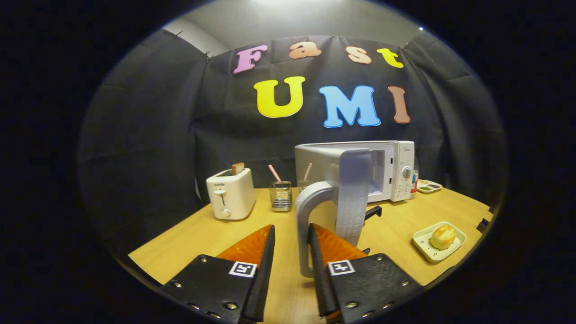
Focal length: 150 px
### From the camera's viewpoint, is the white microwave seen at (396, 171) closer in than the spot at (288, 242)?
no

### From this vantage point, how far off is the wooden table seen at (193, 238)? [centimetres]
31.4 centimetres

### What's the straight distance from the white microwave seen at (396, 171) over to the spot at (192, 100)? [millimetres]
1220 millimetres

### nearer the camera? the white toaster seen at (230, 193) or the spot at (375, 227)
the spot at (375, 227)

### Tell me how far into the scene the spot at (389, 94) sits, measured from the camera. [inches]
26.3 inches

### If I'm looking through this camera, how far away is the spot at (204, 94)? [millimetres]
786 millimetres

